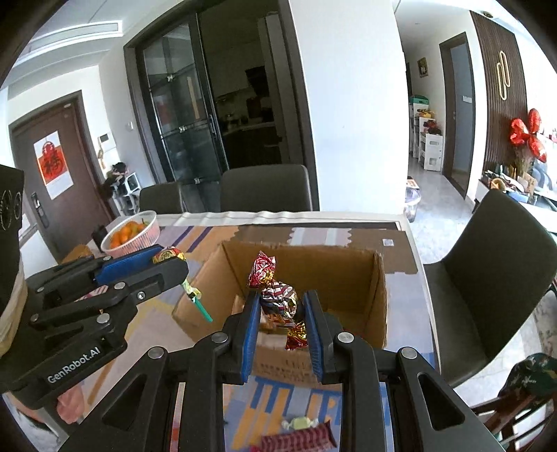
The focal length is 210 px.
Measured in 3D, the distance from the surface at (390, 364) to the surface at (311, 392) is 26.1 cm.
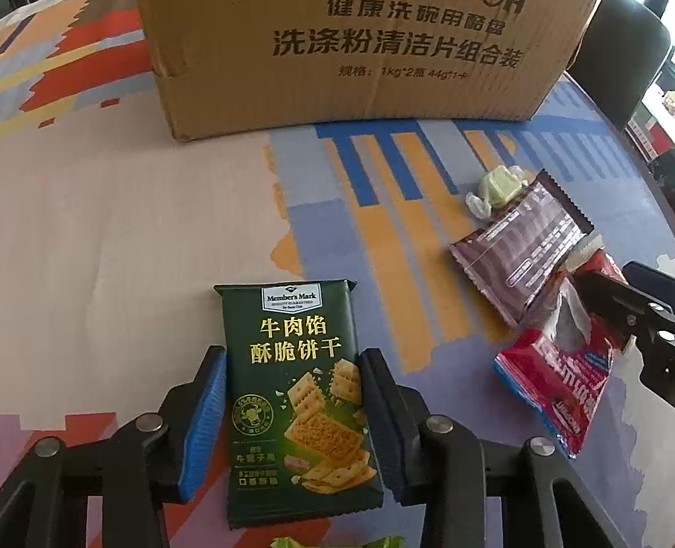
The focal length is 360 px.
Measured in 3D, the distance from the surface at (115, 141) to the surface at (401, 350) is 18.3 cm.
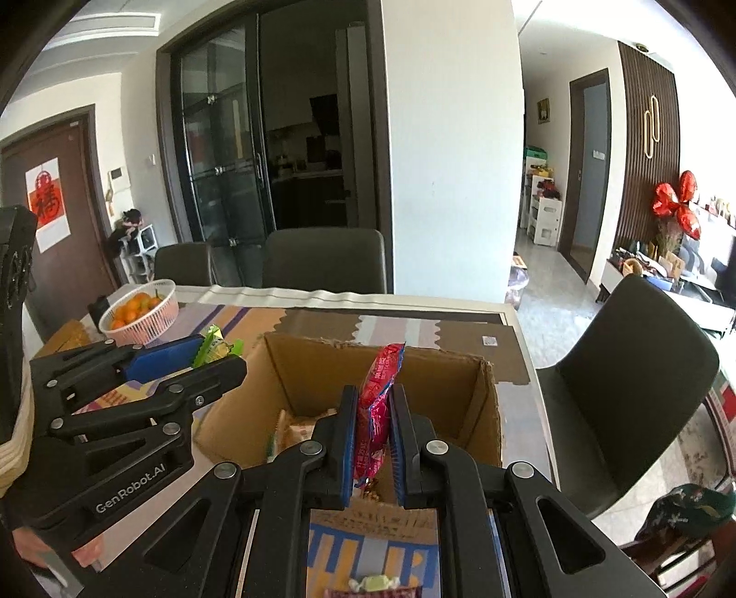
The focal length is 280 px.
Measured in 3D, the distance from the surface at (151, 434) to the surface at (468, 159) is 133.1 cm.
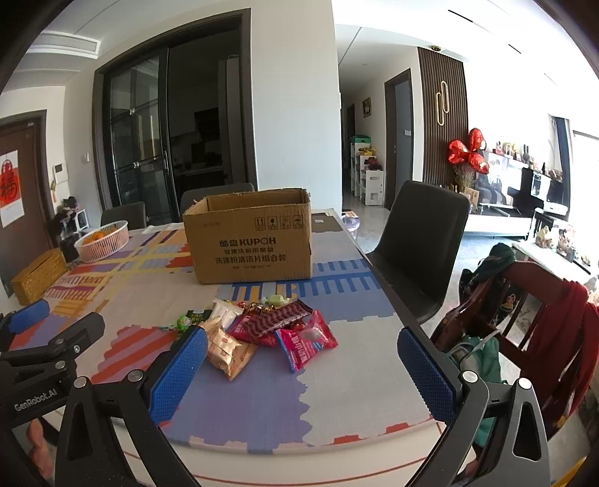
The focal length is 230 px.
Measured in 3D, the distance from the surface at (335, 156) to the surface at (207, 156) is 211.5 cm.
